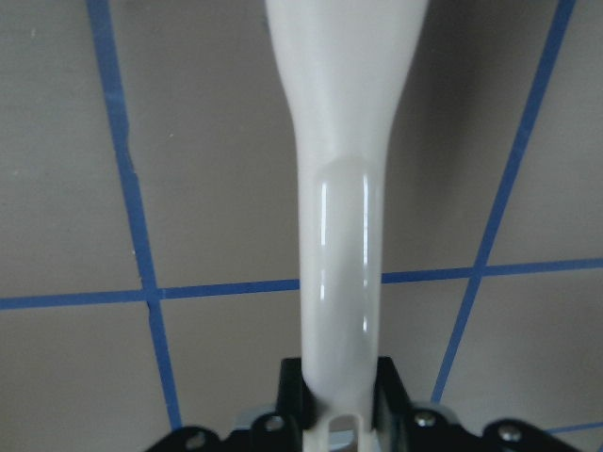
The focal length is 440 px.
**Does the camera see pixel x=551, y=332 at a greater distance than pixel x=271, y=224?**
Yes.

